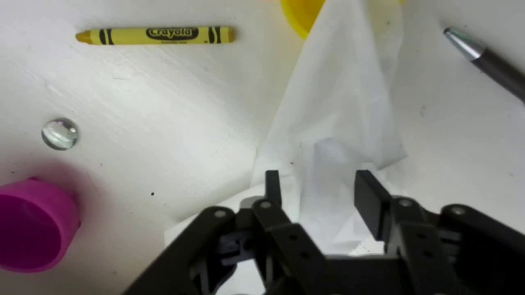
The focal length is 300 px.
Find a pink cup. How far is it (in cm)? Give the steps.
Pixel: (37, 251)
Opposite edges: (39, 180), (39, 271)
Apparent span = 271 - 180 = 91 px
True span ~ 5.7 cm
Depth = focal length * true span / apparent span = 300 * 5.7 / 91 = 18.8 cm
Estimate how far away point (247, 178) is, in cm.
21.2
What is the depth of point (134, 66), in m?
0.182
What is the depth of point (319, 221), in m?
0.208
